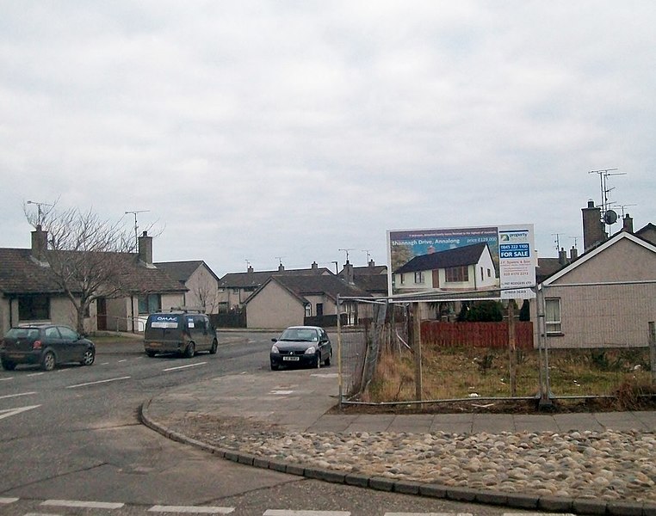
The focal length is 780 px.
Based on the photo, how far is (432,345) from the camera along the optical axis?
989 inches

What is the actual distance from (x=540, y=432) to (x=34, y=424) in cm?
895

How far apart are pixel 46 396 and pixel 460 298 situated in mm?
10751

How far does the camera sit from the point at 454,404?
44.9ft

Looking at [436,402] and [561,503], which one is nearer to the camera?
[561,503]

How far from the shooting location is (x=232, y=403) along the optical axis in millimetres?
16391

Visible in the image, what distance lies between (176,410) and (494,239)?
2564 centimetres

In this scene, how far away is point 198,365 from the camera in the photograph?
2936 centimetres

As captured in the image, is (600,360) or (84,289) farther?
(84,289)

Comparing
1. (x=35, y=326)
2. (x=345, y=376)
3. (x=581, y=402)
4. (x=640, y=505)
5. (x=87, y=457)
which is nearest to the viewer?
(x=640, y=505)

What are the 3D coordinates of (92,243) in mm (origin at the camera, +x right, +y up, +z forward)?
(-13013, 785, 42906)

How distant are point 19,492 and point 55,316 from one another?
3788 centimetres

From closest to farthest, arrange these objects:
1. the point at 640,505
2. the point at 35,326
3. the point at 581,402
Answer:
the point at 640,505
the point at 581,402
the point at 35,326

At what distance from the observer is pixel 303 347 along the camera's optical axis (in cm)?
2642

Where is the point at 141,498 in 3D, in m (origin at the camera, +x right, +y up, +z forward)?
(-2.05, -2.65, 8.55)

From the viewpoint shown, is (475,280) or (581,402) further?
(475,280)

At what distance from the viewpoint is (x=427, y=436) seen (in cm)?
1130

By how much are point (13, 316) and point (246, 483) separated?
119 ft

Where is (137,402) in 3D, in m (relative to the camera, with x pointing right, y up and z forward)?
(-4.31, -3.28, 17.53)

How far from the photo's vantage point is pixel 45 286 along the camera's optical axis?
144 feet

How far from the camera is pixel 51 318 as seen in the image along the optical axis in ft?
146

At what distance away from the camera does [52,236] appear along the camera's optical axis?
4203 cm

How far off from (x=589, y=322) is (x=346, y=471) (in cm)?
618
